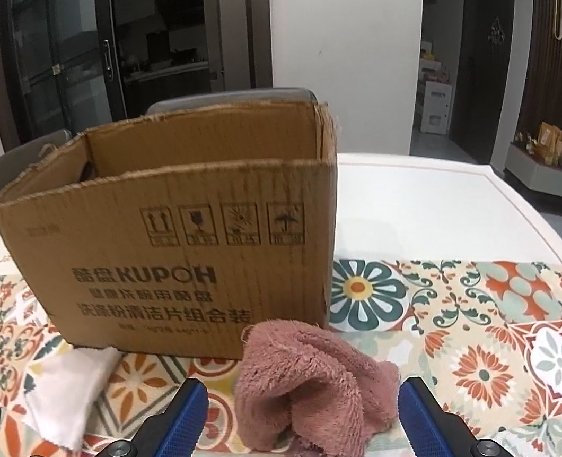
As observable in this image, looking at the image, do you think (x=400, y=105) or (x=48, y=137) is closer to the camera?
(x=48, y=137)

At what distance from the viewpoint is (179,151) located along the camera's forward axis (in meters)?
0.289

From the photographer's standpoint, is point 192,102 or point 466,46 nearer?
point 192,102

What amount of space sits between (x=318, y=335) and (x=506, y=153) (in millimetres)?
2679

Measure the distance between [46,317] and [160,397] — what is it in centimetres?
18.8

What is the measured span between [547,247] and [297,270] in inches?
15.10

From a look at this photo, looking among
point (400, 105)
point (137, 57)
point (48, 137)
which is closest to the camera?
point (48, 137)

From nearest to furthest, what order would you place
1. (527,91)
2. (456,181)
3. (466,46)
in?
(456,181) < (527,91) < (466,46)

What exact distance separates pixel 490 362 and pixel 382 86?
126.9 cm

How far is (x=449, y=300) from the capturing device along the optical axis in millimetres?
267

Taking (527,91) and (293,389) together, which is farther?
(527,91)

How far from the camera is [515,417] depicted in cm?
16.1

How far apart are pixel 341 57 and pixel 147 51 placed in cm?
299.9

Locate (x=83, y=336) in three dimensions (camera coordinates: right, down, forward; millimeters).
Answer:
(-169, 81, 229)

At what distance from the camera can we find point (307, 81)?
125.4 cm

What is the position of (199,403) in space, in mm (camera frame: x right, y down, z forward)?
(-29, 57, 96)

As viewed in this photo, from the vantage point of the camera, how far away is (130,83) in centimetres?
298.4

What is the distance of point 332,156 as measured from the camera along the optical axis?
144mm

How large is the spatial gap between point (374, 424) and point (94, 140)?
346mm

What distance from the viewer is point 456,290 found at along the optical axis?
0.277 m

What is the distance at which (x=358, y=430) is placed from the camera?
0.476 feet

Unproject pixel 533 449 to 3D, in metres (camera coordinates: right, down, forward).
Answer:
(0.178, 0.144, 0.137)

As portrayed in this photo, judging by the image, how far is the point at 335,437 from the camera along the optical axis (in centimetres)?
14.5
